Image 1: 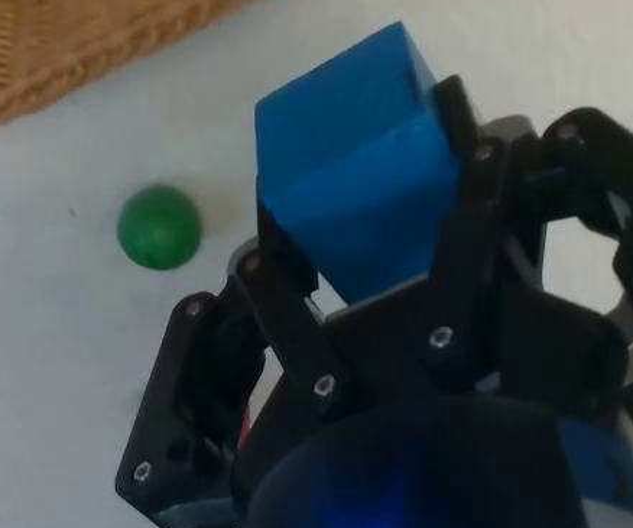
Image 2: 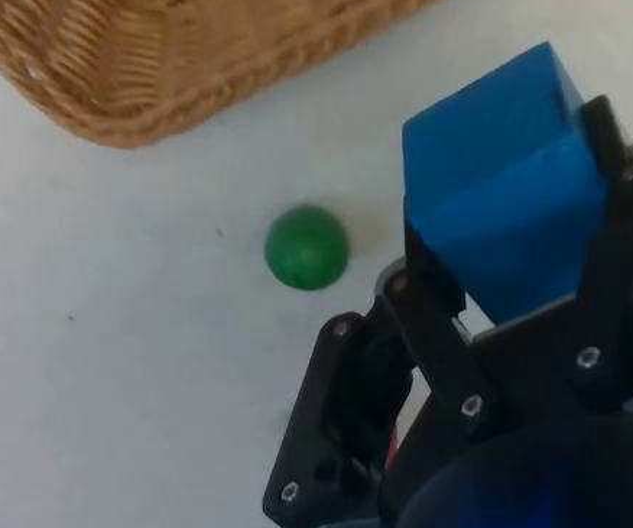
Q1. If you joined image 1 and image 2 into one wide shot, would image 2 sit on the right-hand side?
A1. no

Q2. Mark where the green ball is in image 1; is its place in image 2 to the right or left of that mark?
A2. right

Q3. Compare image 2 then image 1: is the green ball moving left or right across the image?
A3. left

